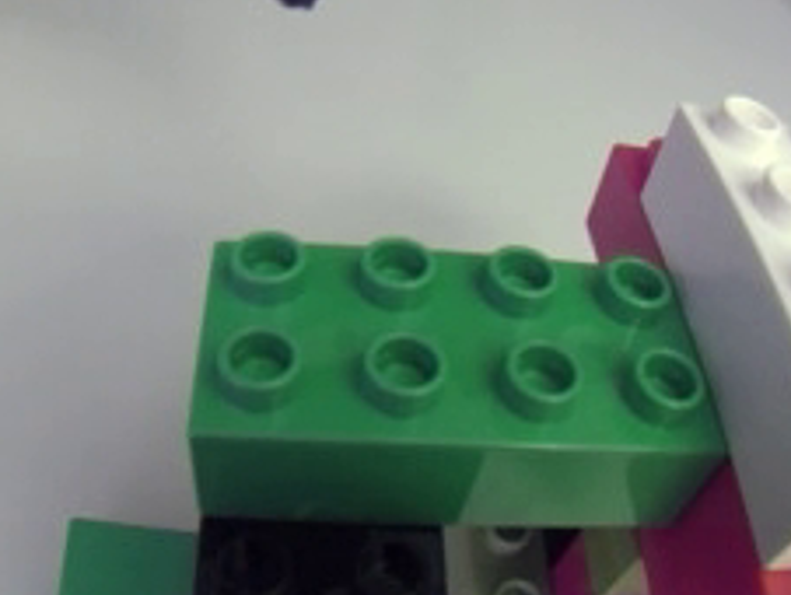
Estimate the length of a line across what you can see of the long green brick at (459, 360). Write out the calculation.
Physical span ≈ 3.6 cm
Edges: (453, 523), (464, 250)
Span in pixels = √((464 - 453)² + (523 - 250)²) = 273 px
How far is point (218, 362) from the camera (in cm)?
8.9
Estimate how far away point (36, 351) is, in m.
0.200
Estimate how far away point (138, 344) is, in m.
0.208
